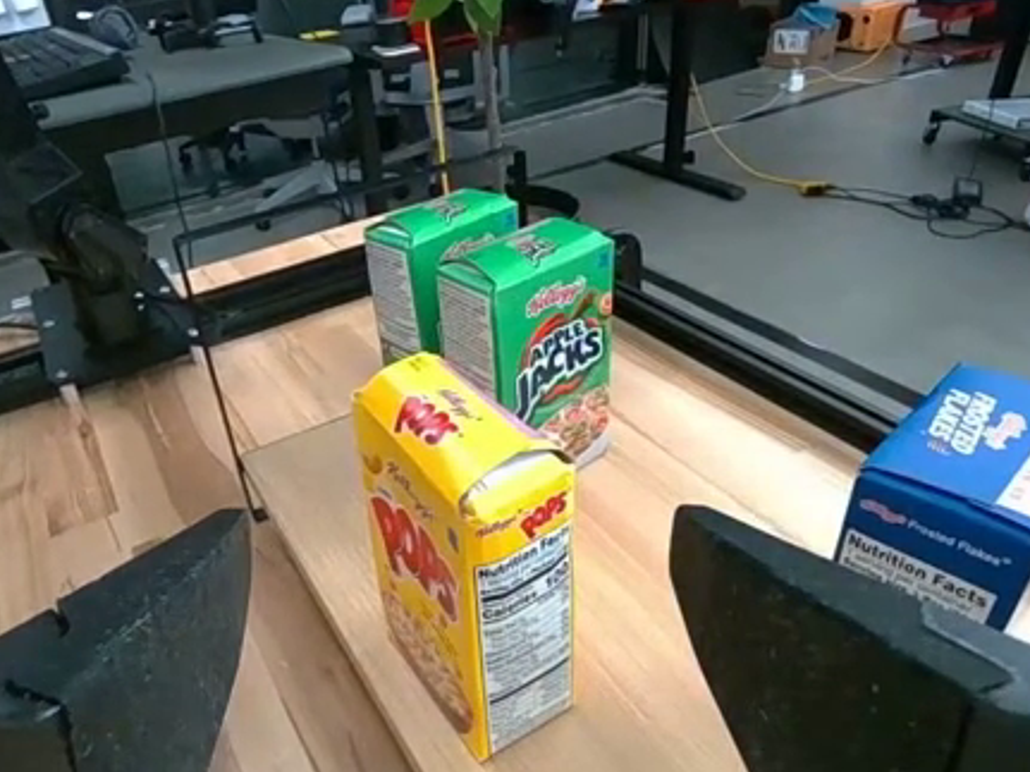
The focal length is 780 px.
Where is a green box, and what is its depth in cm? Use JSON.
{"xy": [529, 285], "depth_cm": 33.3}
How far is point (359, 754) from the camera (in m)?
0.340
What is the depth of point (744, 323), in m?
2.462
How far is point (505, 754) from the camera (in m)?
0.285
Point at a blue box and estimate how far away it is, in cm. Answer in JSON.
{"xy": [973, 486], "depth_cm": 19.4}
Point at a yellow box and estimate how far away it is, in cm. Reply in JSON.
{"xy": [464, 474], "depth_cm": 21.8}
